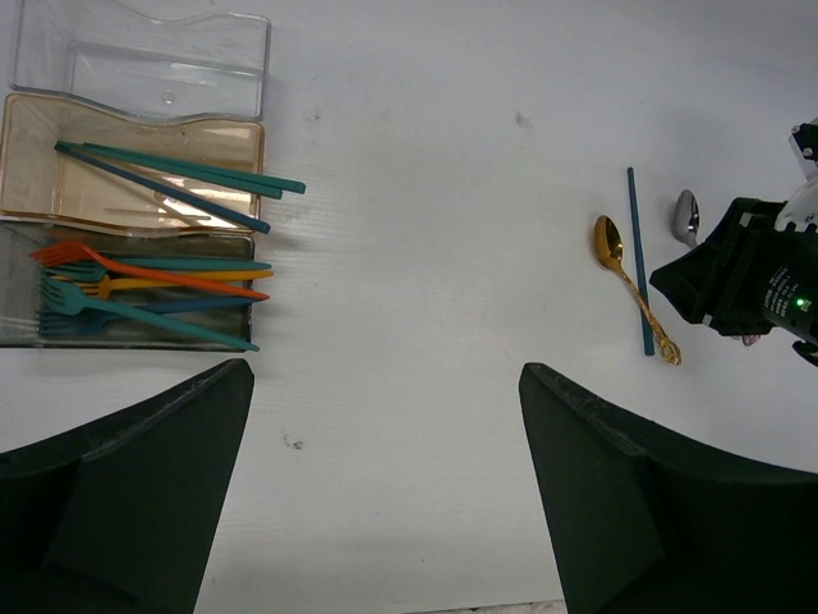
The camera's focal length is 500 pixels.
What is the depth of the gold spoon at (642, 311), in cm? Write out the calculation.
True size: about 15.4 cm
Edge pixels: (596, 223), (669, 362)
Size in the image = sqrt((669 - 596)^2 + (362 - 223)^2) = 157 px
Depth = focal length * true size / size in the image = 500 * 15.4 / 157 = 49.0 cm
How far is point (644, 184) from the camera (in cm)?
49.5
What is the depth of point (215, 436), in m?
0.123
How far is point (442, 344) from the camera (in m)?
0.432
